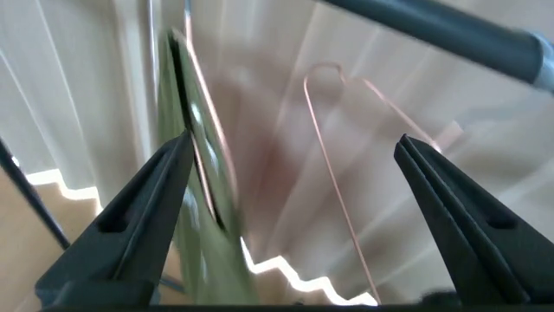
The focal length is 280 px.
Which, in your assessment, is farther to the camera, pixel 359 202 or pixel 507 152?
pixel 359 202

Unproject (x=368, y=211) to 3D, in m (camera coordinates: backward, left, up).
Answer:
(-0.687, -0.230, -0.136)

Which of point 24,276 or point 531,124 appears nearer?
point 531,124

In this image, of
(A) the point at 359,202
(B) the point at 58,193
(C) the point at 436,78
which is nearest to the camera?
(C) the point at 436,78

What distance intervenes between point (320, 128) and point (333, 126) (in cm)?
2.7

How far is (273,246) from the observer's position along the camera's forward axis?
3.048 feet

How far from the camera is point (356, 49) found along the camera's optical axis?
16.40 inches

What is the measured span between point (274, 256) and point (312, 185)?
437 mm

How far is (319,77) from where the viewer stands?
46.6 cm

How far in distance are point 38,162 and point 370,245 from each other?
989 millimetres

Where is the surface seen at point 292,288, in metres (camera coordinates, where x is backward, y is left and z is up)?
(-1.027, -0.063, -0.489)

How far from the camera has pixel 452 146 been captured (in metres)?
0.504

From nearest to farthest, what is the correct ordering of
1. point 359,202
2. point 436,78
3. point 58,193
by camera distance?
point 436,78
point 359,202
point 58,193

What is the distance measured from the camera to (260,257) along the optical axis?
3.356 feet

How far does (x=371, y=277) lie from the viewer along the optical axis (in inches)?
36.06

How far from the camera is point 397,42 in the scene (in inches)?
15.49

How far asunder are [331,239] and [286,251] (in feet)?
0.631

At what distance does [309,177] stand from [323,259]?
406 mm

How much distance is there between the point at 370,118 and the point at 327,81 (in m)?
0.104

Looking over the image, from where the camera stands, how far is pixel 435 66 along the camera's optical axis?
40.7 centimetres

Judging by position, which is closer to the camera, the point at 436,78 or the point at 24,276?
the point at 436,78

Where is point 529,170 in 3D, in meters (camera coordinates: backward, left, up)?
(-0.512, -0.475, -0.027)

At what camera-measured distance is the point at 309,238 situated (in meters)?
0.838
